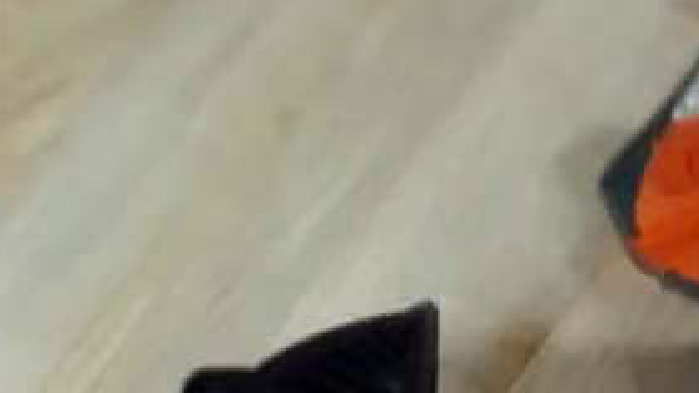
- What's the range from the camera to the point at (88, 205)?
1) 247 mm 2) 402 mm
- 2)
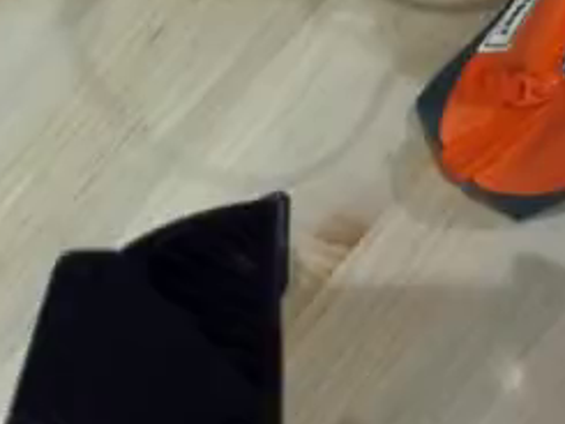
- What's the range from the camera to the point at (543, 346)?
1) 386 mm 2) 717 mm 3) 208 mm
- 1)
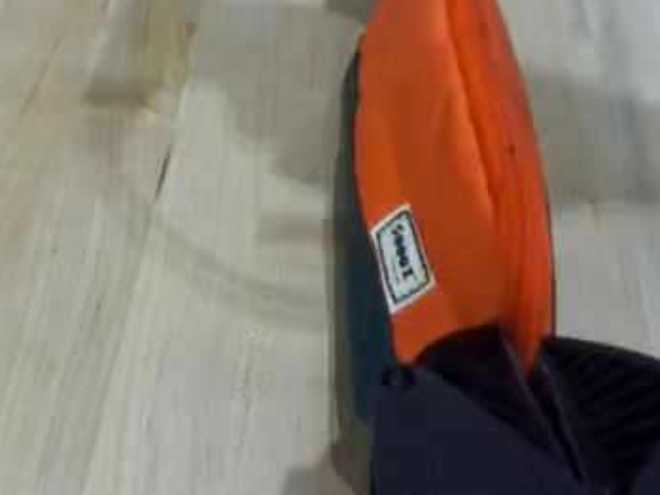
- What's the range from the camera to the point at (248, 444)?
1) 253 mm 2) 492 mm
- 1)
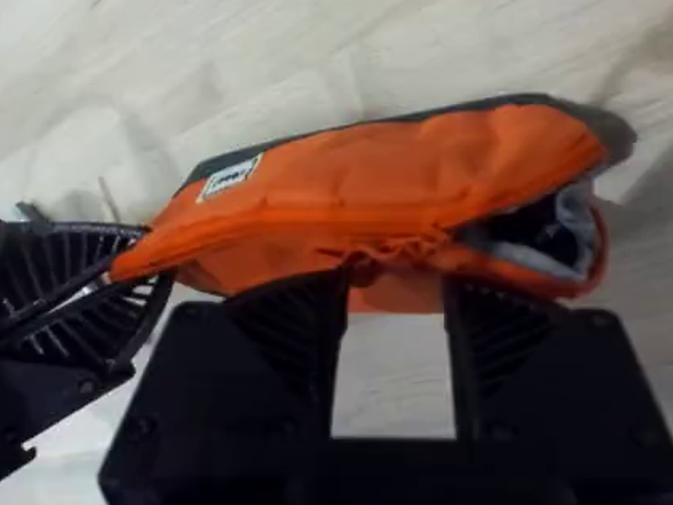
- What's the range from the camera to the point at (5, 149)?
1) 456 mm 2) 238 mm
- 1)
